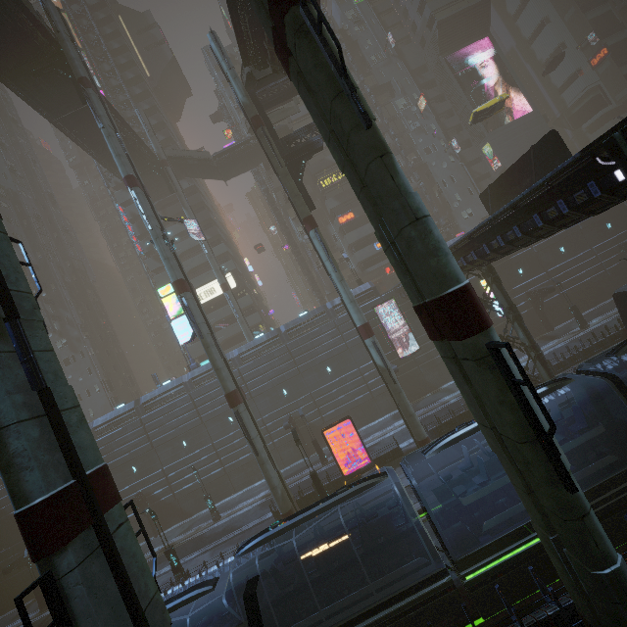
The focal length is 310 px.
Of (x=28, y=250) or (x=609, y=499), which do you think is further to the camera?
(x=28, y=250)

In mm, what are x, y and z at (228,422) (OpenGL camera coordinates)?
(-9360, -12065, -34625)

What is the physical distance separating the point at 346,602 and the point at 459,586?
229 inches

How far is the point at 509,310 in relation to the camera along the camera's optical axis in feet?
71.8

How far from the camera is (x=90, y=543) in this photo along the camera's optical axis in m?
7.29

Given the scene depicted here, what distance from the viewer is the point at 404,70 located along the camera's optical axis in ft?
169

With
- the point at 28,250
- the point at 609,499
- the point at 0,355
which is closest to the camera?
the point at 0,355

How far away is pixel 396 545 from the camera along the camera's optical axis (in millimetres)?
12812

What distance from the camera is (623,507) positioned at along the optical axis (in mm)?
10461

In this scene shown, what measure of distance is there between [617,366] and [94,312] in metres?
69.4

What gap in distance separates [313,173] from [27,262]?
4269 centimetres

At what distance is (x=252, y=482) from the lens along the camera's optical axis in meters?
34.0

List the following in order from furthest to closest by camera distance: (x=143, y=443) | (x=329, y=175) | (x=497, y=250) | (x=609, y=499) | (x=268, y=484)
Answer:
(x=329, y=175), (x=143, y=443), (x=268, y=484), (x=497, y=250), (x=609, y=499)

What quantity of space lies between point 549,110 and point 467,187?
3845 centimetres

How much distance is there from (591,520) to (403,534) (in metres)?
5.84

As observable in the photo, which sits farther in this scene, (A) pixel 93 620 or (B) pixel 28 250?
(B) pixel 28 250

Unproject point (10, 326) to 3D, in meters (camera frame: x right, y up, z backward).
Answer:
(-7.85, -0.34, -8.12)

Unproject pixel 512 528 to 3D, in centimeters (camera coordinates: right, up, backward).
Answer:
(665, -717, -1045)

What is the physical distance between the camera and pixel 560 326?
34.3m

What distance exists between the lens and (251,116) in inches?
952

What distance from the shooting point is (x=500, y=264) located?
3566 centimetres

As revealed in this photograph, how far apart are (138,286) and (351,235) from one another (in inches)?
2207

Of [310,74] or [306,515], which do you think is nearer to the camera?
[310,74]
